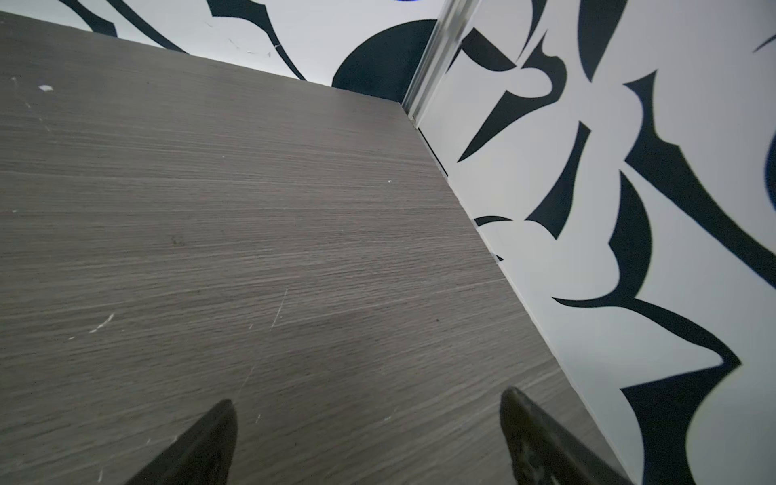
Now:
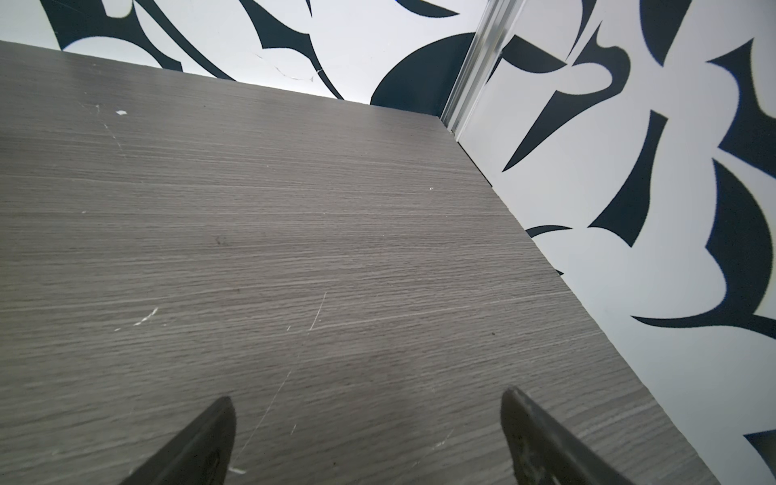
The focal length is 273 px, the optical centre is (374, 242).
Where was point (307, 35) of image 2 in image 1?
[263, 6]
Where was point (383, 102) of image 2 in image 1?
[345, 85]
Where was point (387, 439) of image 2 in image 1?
[342, 419]
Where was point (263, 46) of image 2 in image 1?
[213, 14]
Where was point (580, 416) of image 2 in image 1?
[502, 385]
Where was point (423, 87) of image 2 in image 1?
[385, 71]
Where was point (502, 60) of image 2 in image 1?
[461, 51]
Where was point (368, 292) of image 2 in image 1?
[327, 288]
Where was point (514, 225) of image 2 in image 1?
[463, 218]
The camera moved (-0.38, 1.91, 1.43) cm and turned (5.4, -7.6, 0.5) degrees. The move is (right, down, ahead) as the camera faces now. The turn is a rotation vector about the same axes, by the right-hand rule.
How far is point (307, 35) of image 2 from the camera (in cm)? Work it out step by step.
In image 1: (263, 6)
Lens distortion: small, but non-square pixels can throw off triangulation
Depth ≈ 36.7 cm
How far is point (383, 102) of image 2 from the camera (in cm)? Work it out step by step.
In image 1: (345, 85)
Lens distortion: small, but non-square pixels can throw off triangulation
Depth ≈ 45.0 cm
